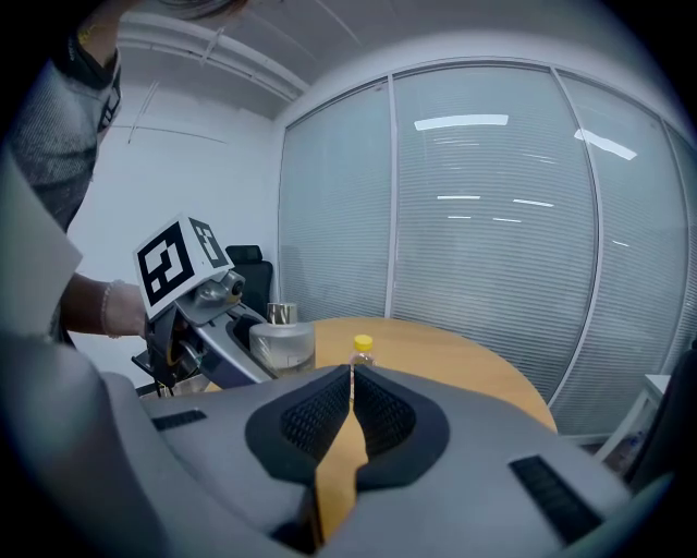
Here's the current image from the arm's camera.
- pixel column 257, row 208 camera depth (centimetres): 141
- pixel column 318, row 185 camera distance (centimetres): 110
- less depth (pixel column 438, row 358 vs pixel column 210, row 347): pixel column 210, row 347
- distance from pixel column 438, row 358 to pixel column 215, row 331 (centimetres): 65
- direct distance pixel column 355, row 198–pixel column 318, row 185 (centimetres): 36
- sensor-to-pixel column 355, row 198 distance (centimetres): 96
